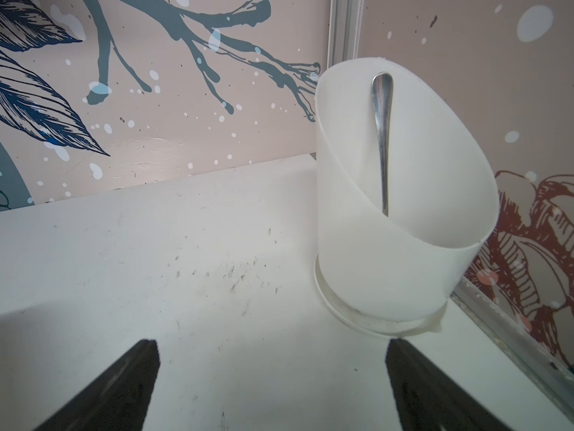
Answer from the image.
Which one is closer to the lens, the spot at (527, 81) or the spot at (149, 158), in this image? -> the spot at (527, 81)
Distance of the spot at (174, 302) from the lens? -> approximately 23.6 cm
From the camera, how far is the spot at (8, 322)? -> approximately 21.6 cm
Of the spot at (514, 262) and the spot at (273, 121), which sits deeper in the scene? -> the spot at (273, 121)
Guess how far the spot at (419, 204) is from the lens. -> approximately 21.2 cm
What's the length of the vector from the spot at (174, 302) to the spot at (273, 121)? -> approximately 38.1 cm
